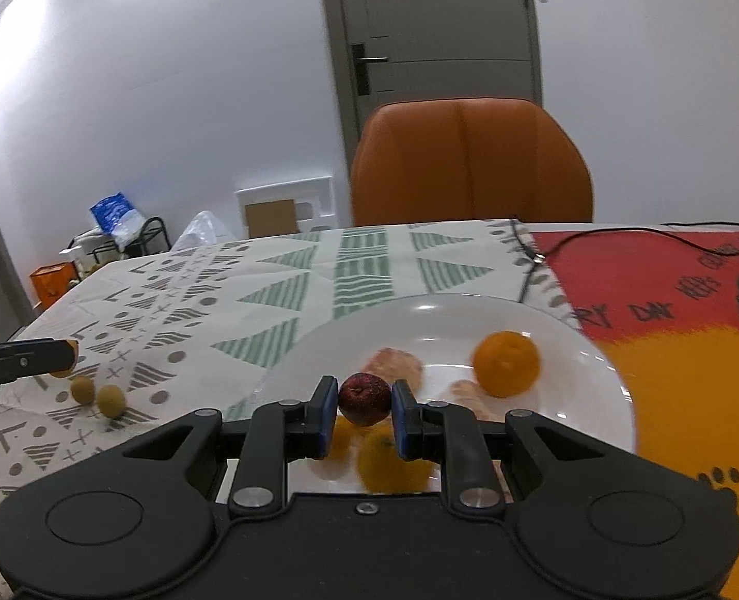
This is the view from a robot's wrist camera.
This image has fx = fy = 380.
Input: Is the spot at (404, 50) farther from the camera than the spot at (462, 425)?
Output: yes
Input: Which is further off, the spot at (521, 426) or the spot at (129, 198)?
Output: spot at (129, 198)
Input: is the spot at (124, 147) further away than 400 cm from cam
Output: no
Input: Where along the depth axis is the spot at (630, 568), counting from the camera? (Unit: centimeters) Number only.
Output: 3.4
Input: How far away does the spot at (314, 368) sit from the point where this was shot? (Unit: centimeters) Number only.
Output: 24.1
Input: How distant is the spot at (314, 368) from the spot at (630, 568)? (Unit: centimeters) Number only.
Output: 21.9
